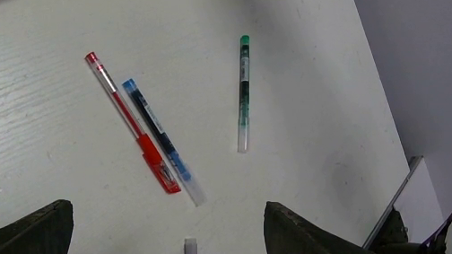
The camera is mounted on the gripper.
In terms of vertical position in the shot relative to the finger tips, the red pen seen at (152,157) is further up.
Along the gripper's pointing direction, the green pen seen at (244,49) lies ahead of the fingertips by 296 millimeters.
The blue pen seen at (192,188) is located 210 millimeters from the end effector's fingertips.
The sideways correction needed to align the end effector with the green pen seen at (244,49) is 81 millimeters to the right.
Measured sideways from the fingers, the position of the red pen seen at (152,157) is 20 millimeters to the left.
